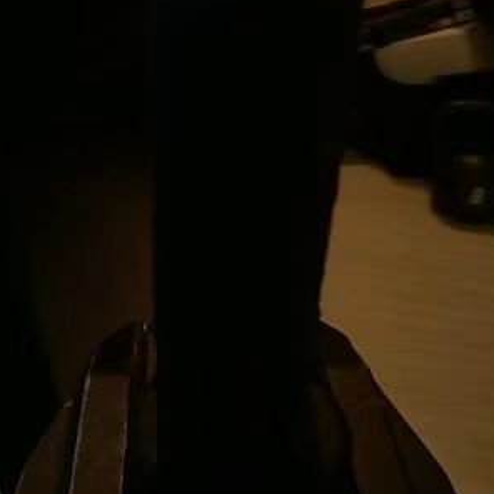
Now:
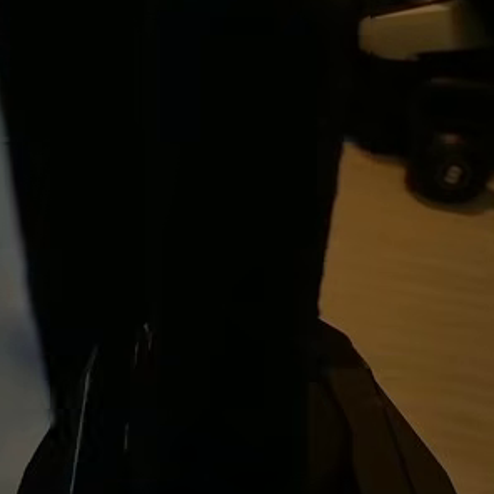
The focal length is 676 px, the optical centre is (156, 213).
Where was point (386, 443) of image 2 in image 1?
on the gripper
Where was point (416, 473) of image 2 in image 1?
on the gripper
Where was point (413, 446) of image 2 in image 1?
on the gripper
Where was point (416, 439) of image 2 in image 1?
on the gripper
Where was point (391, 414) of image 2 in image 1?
on the gripper
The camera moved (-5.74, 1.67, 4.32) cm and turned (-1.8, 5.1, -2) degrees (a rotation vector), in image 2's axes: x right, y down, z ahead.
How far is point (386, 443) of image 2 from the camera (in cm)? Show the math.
Same point in image 1: it moves with the camera, so can't triangulate
Depth ≈ 7.4 cm
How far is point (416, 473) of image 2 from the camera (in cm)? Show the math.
Same point in image 1: it moves with the camera, so can't triangulate
Depth ≈ 7.2 cm
